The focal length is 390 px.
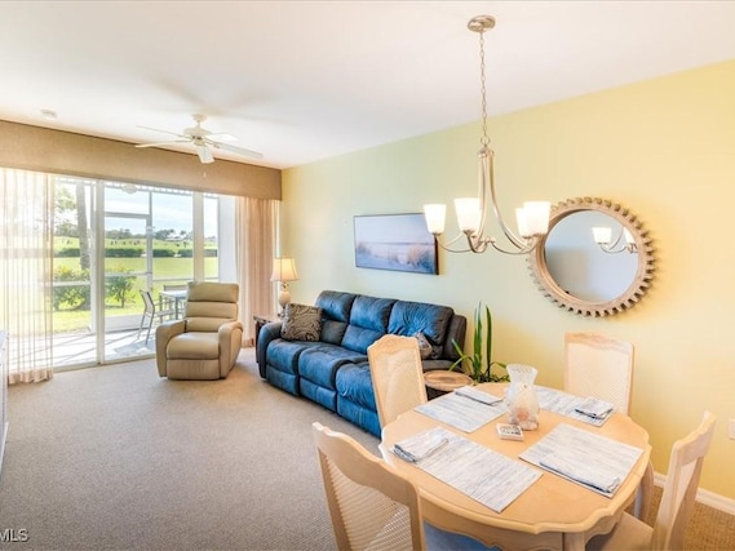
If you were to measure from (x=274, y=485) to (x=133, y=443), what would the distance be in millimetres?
1304

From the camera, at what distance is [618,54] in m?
2.40

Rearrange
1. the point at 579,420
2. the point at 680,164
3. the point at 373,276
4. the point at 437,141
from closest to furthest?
1. the point at 579,420
2. the point at 680,164
3. the point at 437,141
4. the point at 373,276

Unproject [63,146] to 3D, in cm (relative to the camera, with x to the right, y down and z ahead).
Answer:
(-326, -139, 409)

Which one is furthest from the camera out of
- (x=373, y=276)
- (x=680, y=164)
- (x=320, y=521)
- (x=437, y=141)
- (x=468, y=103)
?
(x=373, y=276)

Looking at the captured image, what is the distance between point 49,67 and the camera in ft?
8.47

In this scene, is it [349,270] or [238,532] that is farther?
[349,270]

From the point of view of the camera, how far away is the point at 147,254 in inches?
204

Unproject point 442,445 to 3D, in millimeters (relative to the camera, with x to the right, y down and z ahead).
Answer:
(301, 690, 1602)

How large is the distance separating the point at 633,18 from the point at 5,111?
16.1ft

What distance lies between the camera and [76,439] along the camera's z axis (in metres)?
3.00

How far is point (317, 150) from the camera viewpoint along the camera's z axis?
4.81m

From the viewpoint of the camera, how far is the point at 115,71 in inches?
104

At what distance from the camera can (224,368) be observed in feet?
14.5

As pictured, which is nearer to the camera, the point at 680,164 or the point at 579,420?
the point at 579,420

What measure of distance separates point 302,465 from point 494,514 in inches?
73.4

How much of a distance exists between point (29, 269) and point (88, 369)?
4.47ft

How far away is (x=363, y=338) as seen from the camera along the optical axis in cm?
411

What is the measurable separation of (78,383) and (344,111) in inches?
158

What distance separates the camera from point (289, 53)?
2383 millimetres

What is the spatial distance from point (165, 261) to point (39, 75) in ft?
9.60

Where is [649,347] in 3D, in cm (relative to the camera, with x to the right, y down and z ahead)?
(191, 49, 275)
